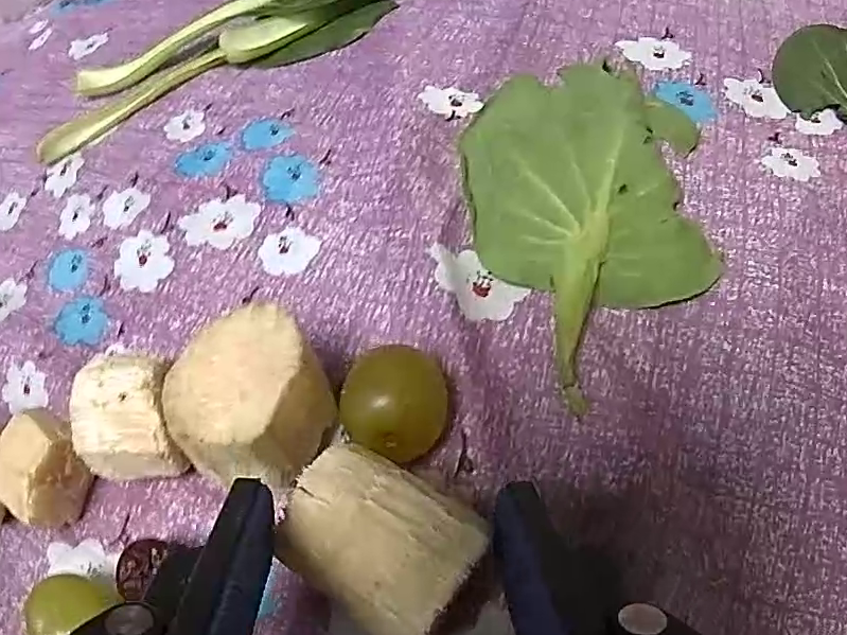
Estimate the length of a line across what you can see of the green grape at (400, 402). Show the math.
Physical size ≈ 2.5 cm
Edge pixels: (347, 376), (451, 428)
Apparent size = √((451 - 347)² + (428 - 376)²) = 116 px
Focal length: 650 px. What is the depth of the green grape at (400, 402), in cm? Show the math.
Depth = focal length × physical size / apparent size = 650 × 2.5 / 116 = 14.0 cm
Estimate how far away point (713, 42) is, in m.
0.213
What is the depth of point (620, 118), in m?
0.175
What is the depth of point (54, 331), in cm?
19.0
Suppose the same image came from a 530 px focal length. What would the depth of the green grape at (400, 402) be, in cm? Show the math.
Depth = focal length × physical size / apparent size = 530 × 2.5 / 116 = 11.4 cm
